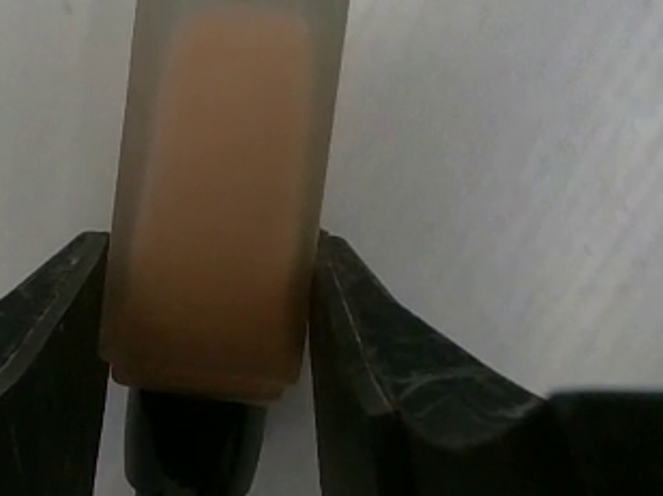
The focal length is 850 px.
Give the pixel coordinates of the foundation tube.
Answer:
[219,185]

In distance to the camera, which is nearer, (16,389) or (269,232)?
(16,389)

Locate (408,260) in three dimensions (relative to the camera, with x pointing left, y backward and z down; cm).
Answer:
(-1.4, -16.0, 0.2)

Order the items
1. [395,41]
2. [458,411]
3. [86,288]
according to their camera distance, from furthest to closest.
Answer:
1. [395,41]
2. [86,288]
3. [458,411]

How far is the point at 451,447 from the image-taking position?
4.6 cm

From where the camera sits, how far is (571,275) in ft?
0.528

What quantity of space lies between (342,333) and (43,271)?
4.8 cm

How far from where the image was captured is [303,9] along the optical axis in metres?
0.123

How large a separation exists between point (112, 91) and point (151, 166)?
0.036m

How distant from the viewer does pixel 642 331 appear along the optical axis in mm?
163

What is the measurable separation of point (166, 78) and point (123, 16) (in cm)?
3.6

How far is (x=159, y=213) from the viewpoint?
0.125 metres

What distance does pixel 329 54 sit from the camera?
4.95 inches

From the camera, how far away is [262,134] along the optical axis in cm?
12.5

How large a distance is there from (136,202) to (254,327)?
0.026 meters

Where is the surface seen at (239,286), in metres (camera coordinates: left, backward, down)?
(0.014, -0.128, 0.006)

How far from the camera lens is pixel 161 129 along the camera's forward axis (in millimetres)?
123

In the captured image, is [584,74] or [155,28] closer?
[155,28]
